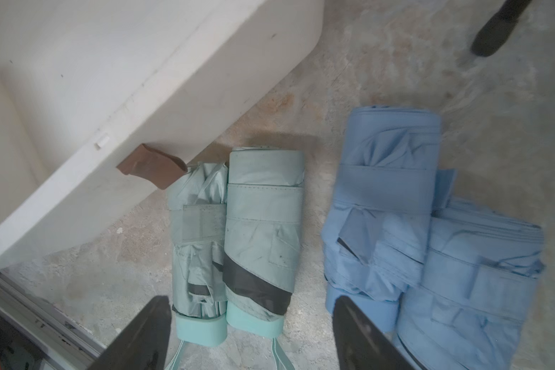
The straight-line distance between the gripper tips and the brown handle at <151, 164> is 3 in.
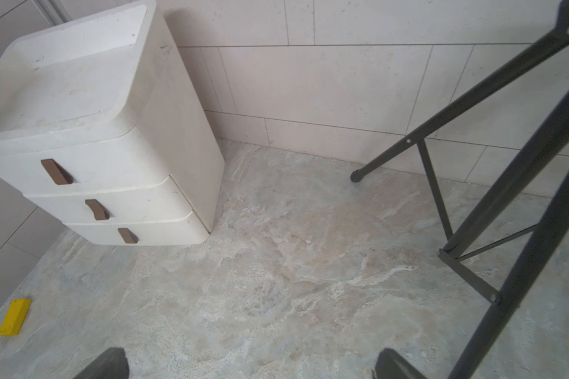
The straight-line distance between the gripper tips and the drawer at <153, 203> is 13 in.
